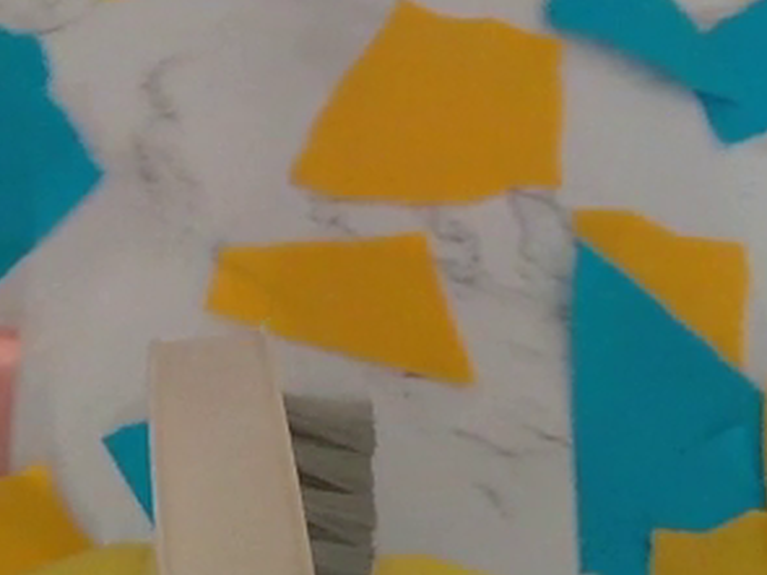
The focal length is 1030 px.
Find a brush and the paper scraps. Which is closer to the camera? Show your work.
Brush: pixel (240, 534), depth ≈ 8.9 cm
Paper scraps: pixel (430, 105), depth ≈ 28.3 cm
Depths: 8.9 < 28.3
Answer: brush
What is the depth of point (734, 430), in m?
0.25
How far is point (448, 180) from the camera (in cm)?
27.5
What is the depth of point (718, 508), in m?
0.25
